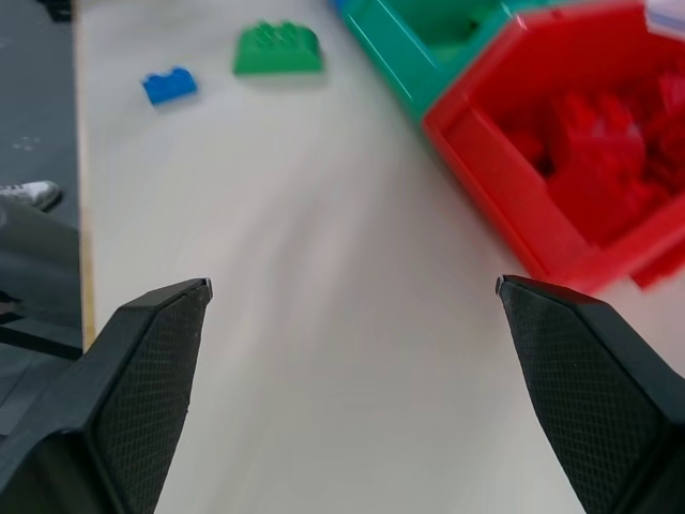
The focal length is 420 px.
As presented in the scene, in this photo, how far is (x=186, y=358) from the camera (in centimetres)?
8.6

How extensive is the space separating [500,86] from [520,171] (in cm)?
4.8

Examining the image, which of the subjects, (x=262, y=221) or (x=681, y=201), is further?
(x=262, y=221)

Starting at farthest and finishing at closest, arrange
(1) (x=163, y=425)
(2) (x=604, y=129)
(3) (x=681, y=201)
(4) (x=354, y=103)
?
(4) (x=354, y=103)
(2) (x=604, y=129)
(3) (x=681, y=201)
(1) (x=163, y=425)

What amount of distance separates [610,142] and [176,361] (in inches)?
7.91

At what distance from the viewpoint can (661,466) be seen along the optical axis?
56 millimetres

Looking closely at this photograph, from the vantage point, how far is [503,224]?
18.6 centimetres

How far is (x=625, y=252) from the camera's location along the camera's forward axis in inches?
6.04

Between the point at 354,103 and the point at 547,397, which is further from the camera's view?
the point at 354,103

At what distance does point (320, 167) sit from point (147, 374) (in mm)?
200

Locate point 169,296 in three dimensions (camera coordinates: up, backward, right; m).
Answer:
(-0.008, -0.083, -0.033)

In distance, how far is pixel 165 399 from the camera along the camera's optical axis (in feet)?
0.24

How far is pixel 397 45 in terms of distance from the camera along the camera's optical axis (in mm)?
243

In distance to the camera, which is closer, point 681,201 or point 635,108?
point 681,201

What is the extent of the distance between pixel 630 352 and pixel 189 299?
0.08 meters

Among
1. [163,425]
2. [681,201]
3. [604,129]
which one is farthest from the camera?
[604,129]

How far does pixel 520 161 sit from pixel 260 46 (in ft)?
0.65

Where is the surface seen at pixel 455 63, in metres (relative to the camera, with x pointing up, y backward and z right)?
(0.096, -0.208, 0.059)

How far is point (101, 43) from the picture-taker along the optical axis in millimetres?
330

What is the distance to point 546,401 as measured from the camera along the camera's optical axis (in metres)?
0.08

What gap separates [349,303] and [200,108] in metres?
0.18

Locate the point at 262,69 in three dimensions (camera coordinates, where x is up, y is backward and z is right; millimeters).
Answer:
(134, -301, -52)

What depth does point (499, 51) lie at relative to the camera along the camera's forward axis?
0.19m
